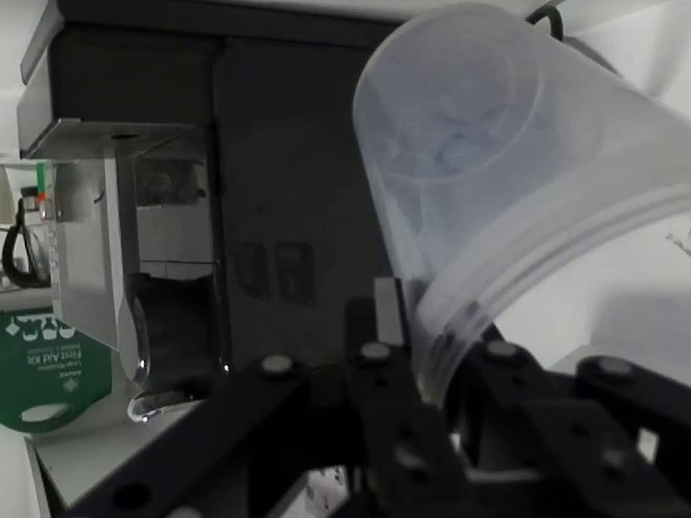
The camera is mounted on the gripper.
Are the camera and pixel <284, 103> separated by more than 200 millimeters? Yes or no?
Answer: Yes.
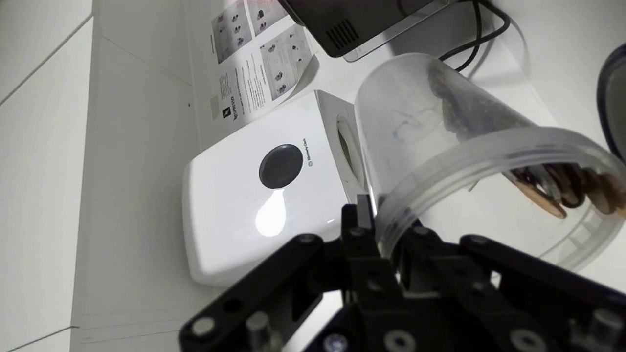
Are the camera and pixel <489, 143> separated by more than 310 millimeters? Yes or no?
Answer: No.
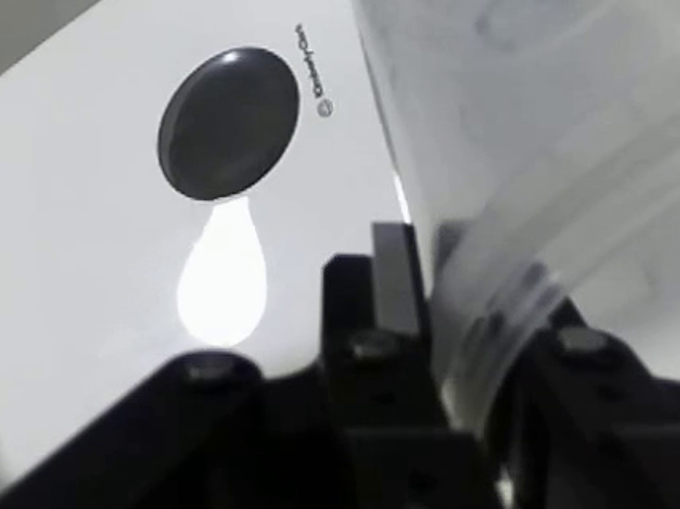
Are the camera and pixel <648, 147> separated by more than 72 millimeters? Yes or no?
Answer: Yes.
